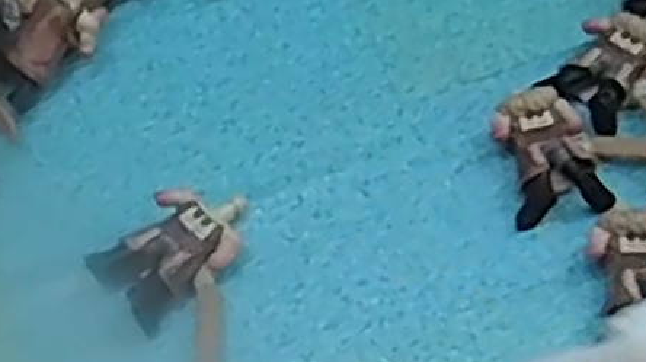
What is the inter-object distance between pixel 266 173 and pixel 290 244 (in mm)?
34

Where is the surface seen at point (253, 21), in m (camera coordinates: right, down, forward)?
(-0.031, -0.071, 0.461)

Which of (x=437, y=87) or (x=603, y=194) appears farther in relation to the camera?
(x=437, y=87)

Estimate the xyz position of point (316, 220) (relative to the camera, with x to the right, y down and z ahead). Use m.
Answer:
(-0.003, 0.015, 0.405)

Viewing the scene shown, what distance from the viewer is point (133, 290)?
1.236 feet

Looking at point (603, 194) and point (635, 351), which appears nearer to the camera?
point (635, 351)

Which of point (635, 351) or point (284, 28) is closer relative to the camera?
point (635, 351)

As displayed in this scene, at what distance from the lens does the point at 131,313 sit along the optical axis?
378 millimetres

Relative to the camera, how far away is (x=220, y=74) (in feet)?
1.456

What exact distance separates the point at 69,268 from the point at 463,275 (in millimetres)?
148

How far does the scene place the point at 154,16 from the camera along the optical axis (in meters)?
0.460

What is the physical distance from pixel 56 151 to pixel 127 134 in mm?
30

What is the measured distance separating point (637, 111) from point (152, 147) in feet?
0.654

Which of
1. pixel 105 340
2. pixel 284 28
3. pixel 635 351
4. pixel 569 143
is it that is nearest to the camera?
pixel 635 351

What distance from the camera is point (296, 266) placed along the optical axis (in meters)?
0.393

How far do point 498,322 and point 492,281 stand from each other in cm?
1.7

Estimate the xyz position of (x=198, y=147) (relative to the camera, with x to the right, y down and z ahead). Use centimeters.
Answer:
(-5.0, -1.4, 42.2)

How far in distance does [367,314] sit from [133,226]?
0.097m

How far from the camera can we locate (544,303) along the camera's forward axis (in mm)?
389

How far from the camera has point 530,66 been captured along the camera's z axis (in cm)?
45.2

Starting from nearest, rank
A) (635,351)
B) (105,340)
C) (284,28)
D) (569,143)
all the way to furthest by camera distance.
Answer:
1. (635,351)
2. (105,340)
3. (569,143)
4. (284,28)

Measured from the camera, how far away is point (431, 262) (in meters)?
0.397

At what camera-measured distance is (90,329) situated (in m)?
0.376
